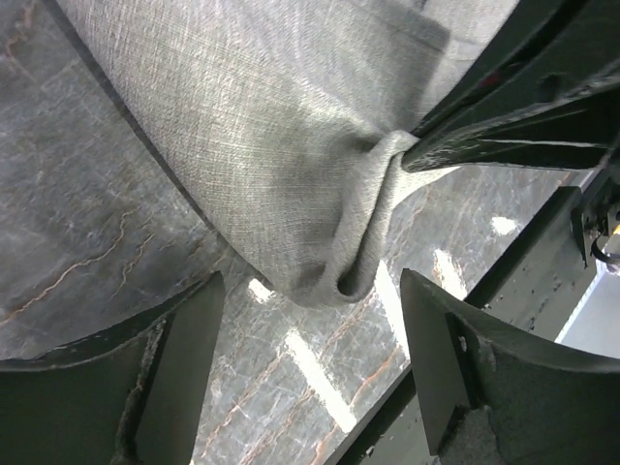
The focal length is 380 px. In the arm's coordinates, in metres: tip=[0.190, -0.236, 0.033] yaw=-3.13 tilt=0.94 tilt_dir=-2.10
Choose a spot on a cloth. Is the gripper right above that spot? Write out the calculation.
Cloth: pixel (278, 106)
Spot straight below the gripper: (311, 281)
Gap right in the image ≈ -0.009 m
Gap up in the image ≈ 0.067 m
Image right, in the arm's axes = (cos(yaw), sin(yaw)) = (cos(-3.13), sin(-3.13)) = (-1.000, -0.012)
Image up, in the arm's axes = (-sin(yaw), cos(yaw)) = (0.012, -1.000)
Move = gap right × image right + gap up × image up = -0.009 × (-1.000, -0.012) + 0.067 × (0.012, -1.000) = (0.010, -0.067) m
Goal = tip + move = (0.190, -0.236) + (0.010, -0.067) = (0.200, -0.303) m
Distance to move = √(0.010² + (-0.067)²) = 0.068 m
Lined up (within 0.02 m)? 0.068 ≥ 0.02, so no
